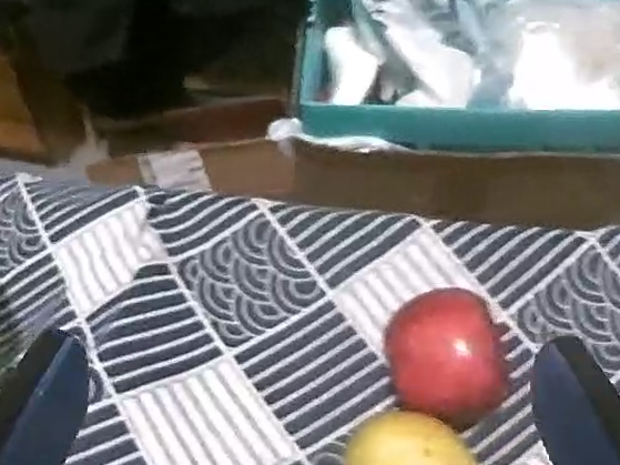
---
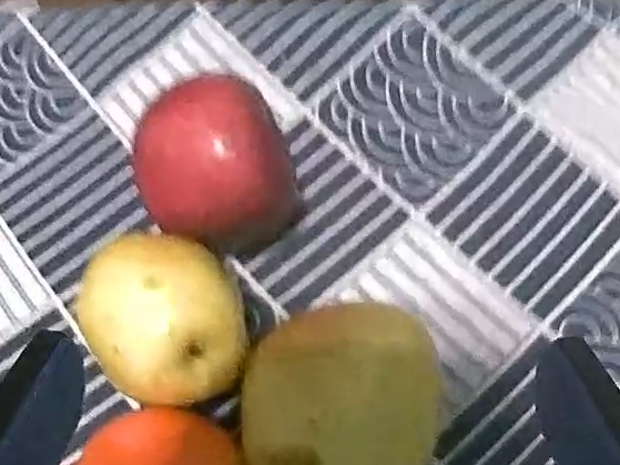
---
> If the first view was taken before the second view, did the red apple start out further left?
no
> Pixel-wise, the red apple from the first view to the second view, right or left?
left
